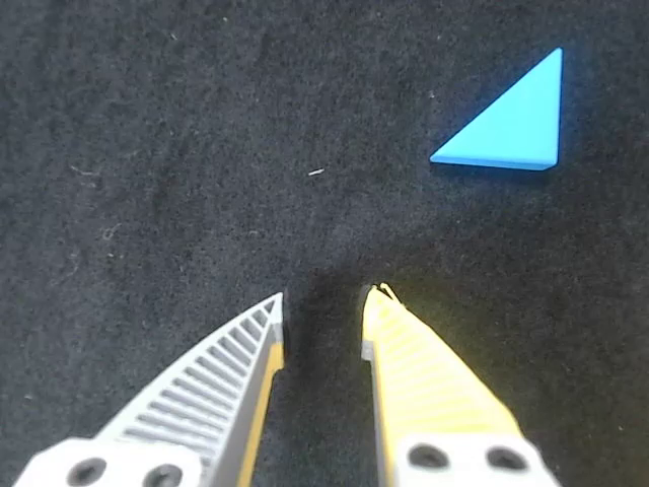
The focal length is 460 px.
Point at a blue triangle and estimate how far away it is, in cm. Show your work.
Position in the image: (517, 126)
Edges: (493, 102), (550, 168)
Size in pixels = sqrt((550 - 493)^2 + (168 - 102)^2) = 87 px
Actual size ≈ 2.4 cm
Depth = focal length * actual size / size in pixels = 460 * 2.4 / 87 = 12.7 cm
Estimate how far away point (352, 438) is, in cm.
13.5
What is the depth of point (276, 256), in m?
0.134
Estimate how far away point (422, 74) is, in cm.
13.5
